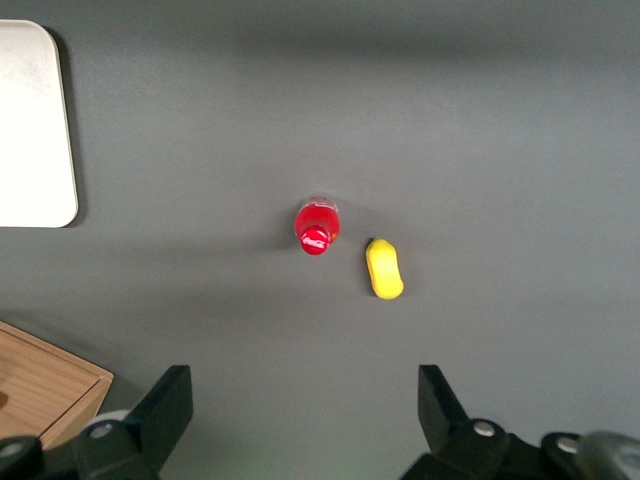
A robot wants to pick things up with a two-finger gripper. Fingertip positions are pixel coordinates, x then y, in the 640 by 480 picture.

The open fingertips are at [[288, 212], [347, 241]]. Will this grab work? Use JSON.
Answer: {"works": true}

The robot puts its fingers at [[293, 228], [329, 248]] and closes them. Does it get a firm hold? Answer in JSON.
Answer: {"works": true}

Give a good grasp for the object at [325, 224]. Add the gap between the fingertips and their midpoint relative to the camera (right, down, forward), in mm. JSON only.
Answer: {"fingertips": [[289, 223], [339, 230]], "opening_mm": 51, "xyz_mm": [-11, -13, 392]}

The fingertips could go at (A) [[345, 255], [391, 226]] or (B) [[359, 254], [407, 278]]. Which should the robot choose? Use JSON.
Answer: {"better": "B", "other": "slips"}

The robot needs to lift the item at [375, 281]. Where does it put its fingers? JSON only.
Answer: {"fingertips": [[361, 272], [402, 261]]}

